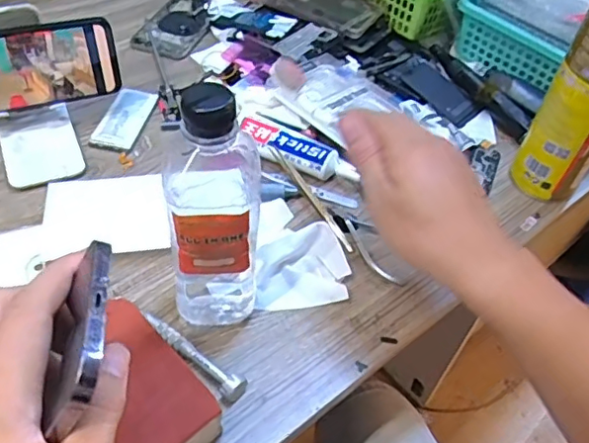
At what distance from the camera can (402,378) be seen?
1.195 metres

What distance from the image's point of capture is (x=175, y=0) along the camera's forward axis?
2.403 ft

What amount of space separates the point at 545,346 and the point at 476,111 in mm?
334

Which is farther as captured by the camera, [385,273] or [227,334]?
[385,273]

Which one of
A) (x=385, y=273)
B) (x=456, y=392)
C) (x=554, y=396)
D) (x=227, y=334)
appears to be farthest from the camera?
(x=456, y=392)

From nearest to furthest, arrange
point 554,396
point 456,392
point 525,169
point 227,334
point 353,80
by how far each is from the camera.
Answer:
point 554,396 → point 227,334 → point 525,169 → point 353,80 → point 456,392

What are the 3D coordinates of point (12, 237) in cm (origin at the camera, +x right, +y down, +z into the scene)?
(-22.8, 1.3, 46.5)

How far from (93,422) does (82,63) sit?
386 millimetres

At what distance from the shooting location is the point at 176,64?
0.644 m

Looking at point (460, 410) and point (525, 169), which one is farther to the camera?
point (460, 410)

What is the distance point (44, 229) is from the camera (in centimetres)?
46.6

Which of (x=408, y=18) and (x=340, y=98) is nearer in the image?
(x=340, y=98)

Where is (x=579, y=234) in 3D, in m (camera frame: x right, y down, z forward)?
(0.681, 0.032, 1.371)

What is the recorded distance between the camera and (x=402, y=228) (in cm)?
36.7

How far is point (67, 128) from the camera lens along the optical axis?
21.79 inches

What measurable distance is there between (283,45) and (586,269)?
1111 mm

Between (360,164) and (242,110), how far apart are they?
0.218 meters

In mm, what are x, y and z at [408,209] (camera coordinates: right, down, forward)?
(72, -8, 363)

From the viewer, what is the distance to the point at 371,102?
579 millimetres

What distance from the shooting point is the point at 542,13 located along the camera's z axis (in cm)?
59.8

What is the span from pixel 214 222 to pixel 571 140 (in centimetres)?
33.5

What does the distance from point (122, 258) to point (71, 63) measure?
0.192 m

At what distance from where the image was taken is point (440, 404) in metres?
1.180
